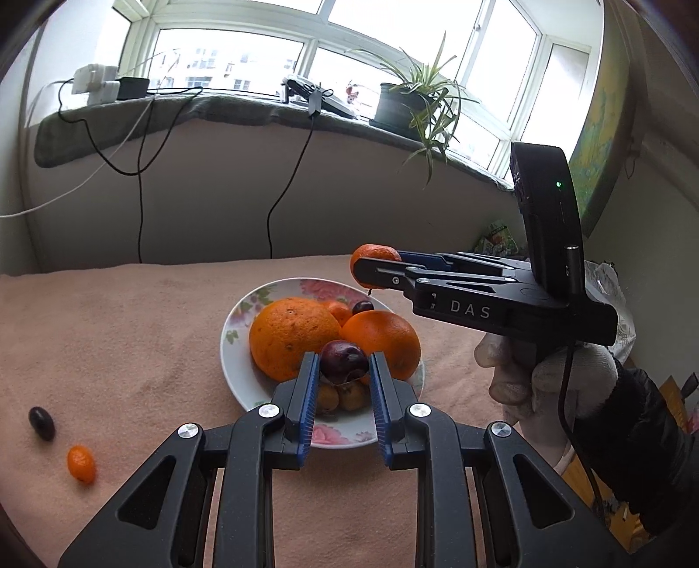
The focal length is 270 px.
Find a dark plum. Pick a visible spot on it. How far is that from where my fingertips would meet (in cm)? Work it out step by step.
Where the fingertips would meet: at (344, 360), depth ≈ 13.1 cm
Dark plum: at (343, 361), depth ≈ 12.1 cm
Ahead = object depth - fingertip depth = 12.1 - 13.1 = -1.0 cm
Right of the fingertips ≈ 0.0 cm
Down from the fingertips ≈ -0.2 cm
Straight-line distance = √(ahead² + right² + down²) = √((-1.0)² + 0.0² + (-0.2)²) = 1.0 cm
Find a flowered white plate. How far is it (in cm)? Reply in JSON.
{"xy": [343, 431], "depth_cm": 17.2}
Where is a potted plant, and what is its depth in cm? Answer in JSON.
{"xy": [420, 109], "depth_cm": 41.9}
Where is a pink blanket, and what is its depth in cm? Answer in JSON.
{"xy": [125, 348], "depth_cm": 17.7}
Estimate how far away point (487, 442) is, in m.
0.064
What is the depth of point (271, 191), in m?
0.413
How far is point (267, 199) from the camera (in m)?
0.419
